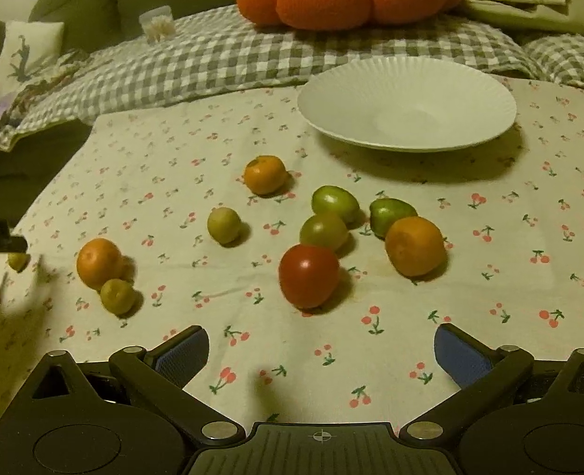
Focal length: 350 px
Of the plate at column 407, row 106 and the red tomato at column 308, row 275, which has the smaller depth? red tomato
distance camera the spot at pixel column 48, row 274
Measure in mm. 292
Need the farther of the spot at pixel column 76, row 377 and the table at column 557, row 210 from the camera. table at column 557, row 210
